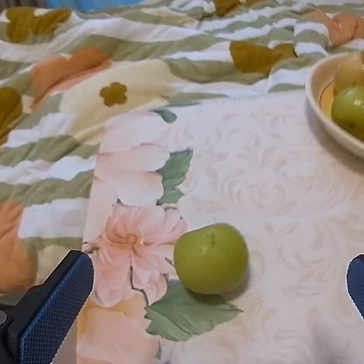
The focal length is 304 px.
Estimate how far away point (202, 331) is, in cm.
19.5
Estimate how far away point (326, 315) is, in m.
0.194
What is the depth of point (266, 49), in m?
0.716
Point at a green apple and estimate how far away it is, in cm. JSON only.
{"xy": [211, 259], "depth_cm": 18.9}
